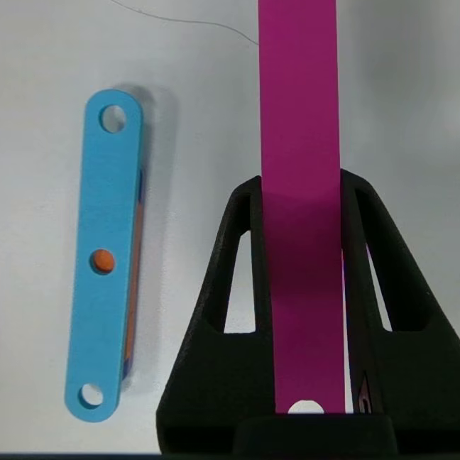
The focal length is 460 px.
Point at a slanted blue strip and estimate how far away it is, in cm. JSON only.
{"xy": [110, 160], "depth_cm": 15.7}
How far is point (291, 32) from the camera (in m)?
0.119
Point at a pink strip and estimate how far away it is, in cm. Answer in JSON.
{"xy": [299, 81], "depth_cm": 12.0}
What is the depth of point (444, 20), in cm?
15.5
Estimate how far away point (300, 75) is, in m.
0.119
